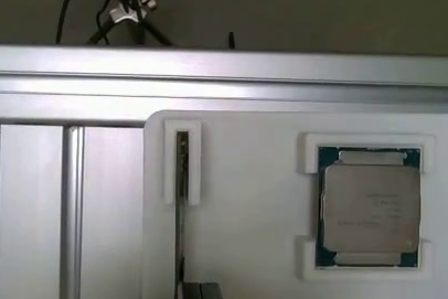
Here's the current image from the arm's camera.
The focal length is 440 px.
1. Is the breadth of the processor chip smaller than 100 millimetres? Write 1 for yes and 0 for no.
1
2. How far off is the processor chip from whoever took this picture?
Roughly 185 millimetres from the viewpoint.
